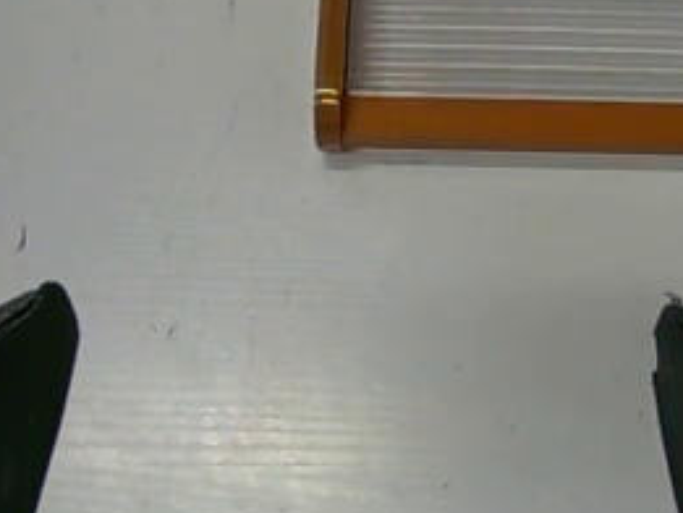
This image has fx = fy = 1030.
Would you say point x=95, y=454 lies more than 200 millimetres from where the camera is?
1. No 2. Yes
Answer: 2. Yes
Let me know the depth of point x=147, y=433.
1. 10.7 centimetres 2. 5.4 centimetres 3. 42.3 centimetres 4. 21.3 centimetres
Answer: 3. 42.3 centimetres
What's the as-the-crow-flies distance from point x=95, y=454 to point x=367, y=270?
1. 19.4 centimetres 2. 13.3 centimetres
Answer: 2. 13.3 centimetres
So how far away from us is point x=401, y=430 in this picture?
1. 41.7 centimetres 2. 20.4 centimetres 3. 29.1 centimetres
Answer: 1. 41.7 centimetres
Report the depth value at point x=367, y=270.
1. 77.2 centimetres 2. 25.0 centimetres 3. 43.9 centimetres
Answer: 3. 43.9 centimetres
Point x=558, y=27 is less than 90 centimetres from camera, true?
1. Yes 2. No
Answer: 1. Yes
